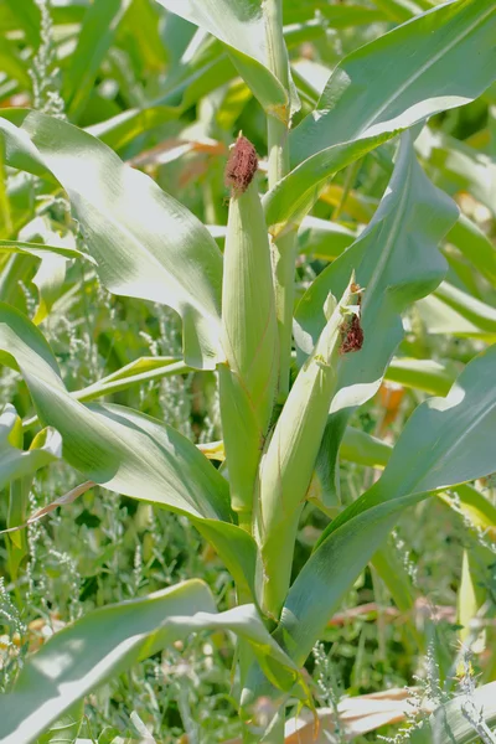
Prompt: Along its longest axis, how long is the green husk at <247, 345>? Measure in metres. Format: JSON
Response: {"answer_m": 0.25}

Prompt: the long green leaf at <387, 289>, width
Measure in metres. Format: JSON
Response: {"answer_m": 0.08}

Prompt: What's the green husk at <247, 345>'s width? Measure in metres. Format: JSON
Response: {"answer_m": 0.04}

